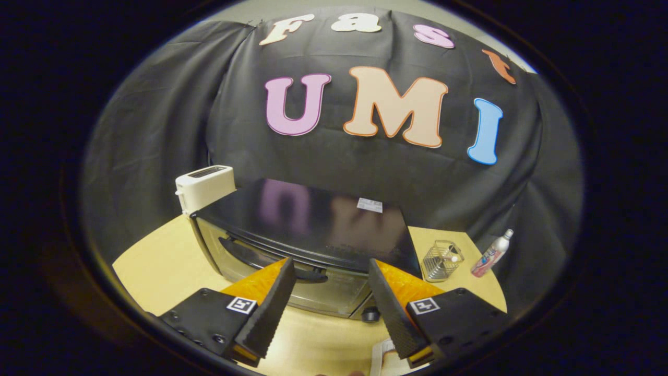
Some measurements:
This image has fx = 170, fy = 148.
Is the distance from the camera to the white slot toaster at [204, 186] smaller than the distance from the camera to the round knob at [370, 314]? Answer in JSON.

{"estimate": false}

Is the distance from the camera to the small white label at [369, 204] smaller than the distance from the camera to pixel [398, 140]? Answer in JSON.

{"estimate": true}

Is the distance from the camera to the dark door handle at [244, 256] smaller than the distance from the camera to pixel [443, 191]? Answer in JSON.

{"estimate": true}

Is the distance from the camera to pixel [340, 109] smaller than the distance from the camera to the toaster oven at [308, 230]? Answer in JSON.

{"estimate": false}

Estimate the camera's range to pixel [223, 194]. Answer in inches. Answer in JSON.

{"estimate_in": 22.0}

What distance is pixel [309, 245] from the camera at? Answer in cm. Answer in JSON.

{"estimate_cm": 19.9}

